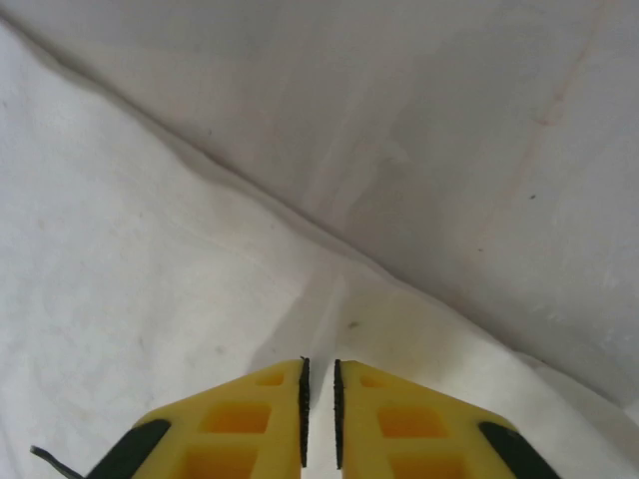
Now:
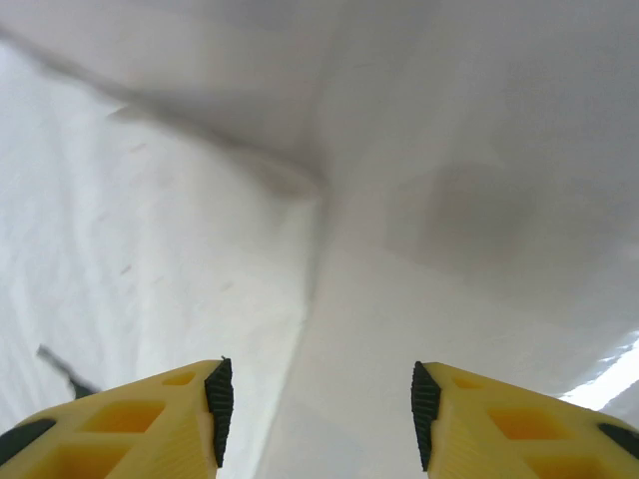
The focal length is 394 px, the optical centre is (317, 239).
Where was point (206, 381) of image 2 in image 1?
on the gripper
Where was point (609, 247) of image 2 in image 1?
out of view
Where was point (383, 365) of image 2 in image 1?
out of view
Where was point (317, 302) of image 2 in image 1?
out of view
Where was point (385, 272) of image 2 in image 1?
out of view
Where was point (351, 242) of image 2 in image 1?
out of view
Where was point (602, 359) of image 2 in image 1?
out of view
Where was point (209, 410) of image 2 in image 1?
on the gripper
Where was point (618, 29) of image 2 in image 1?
out of view
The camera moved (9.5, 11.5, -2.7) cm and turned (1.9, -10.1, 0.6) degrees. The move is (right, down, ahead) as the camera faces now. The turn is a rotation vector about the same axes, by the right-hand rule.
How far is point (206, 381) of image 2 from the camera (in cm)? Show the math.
Same point in image 1: it moves with the camera, so can't triangulate
Estimated depth ≈ 7.8 cm
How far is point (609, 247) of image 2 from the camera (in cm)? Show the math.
Same point in image 1: out of view, so can't triangulate
Estimated depth ≈ 9.5 cm
